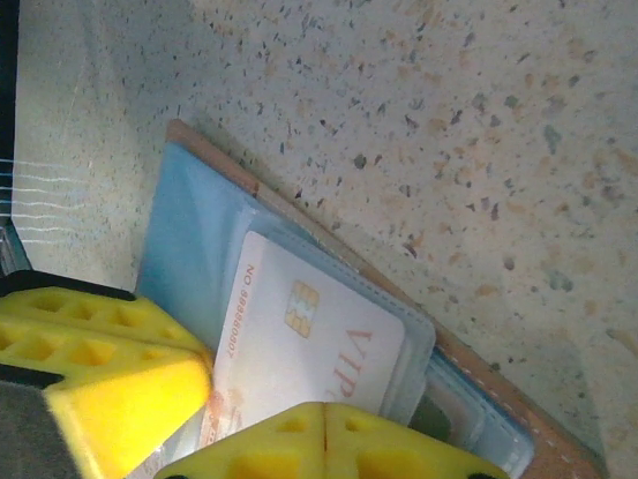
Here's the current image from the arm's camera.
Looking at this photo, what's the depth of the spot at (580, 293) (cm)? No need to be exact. 7 cm
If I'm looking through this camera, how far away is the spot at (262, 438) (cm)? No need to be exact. 7 cm
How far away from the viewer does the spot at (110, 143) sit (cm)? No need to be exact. 25 cm
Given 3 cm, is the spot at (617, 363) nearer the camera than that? no
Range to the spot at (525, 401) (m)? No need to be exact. 0.07 m
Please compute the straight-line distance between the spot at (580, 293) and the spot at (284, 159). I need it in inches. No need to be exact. 3 in
